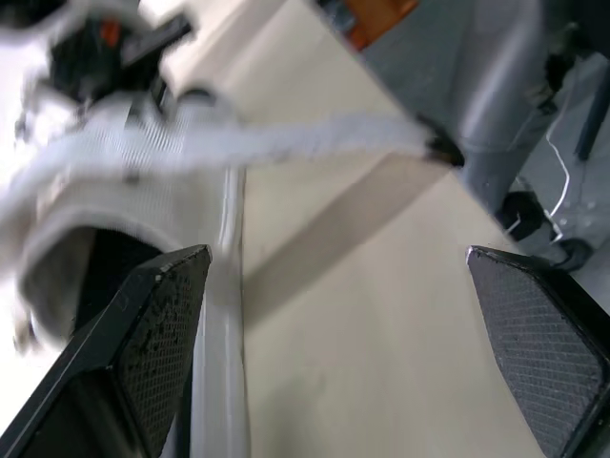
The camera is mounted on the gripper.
Give the range difference of pixel x=498, y=306 relative to pixel x=581, y=438. (in centimeters) No need to be exact. Number only.
2

Give the range difference of pixel x=374, y=237 relative to pixel x=560, y=323. (in centimeters) No need to be exact. Number only.
8

What's the as-the-crow-flies distance from pixel x=374, y=237 to pixel x=498, y=306? (in centimeters) No need to be exact. Number only.
6

Find the depth of pixel x=132, y=285. (in centimeters) No need to be exact. Number only.
7

Checking: how far is pixel x=550, y=328 from my camera right now? (in centimeters) No need to be exact. Number only.
7

How far from pixel x=550, y=328 is pixel x=153, y=369? (in centimeters) No need to be exact. Number only.
7

